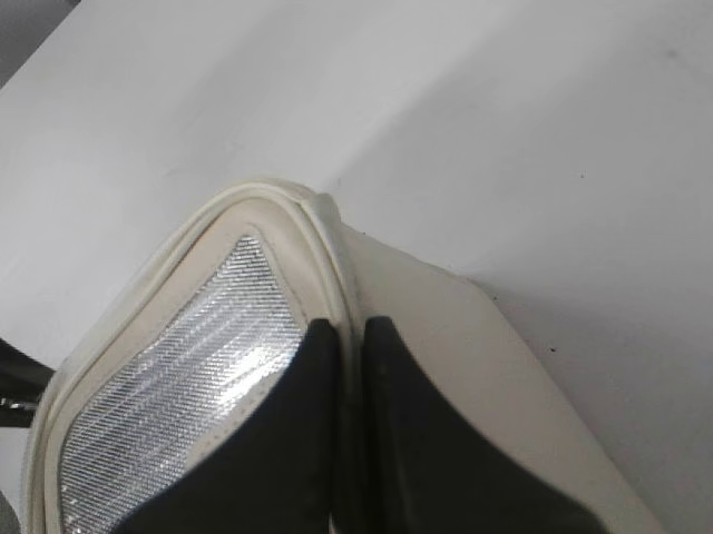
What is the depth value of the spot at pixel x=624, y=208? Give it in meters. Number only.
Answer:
0.220
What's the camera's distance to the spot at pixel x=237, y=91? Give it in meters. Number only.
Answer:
0.376
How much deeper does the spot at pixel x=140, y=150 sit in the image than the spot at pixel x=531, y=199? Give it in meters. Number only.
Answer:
0.181
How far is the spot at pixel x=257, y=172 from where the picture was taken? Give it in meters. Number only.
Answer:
0.344
